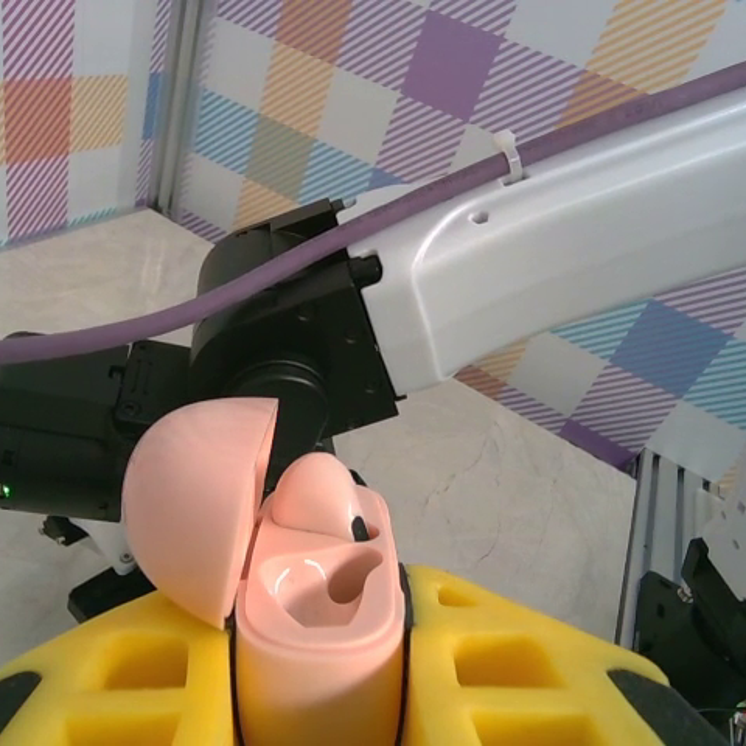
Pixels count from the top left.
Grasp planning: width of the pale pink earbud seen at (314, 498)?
1.2 centimeters.
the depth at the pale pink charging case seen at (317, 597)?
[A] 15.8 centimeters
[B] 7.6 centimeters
B
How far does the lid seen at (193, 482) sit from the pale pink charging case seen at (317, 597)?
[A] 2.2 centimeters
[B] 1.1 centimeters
A
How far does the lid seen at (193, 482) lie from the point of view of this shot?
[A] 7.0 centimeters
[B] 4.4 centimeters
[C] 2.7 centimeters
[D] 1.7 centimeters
A
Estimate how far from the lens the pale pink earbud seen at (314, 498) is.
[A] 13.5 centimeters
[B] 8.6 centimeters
B
